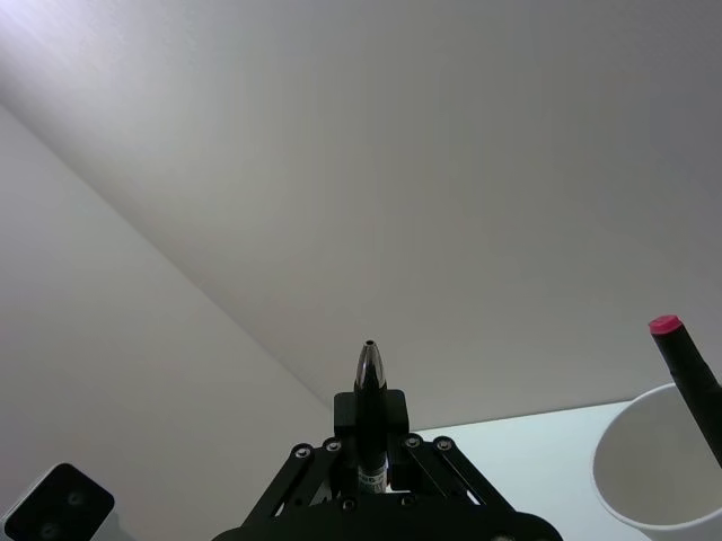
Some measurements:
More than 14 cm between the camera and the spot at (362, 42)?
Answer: yes
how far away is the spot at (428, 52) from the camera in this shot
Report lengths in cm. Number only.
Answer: 32.1
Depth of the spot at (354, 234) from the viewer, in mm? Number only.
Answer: 509
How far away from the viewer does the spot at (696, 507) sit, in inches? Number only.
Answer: 10.1
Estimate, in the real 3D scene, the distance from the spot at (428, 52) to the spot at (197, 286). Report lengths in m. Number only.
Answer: 0.640
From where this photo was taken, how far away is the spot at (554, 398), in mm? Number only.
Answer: 504
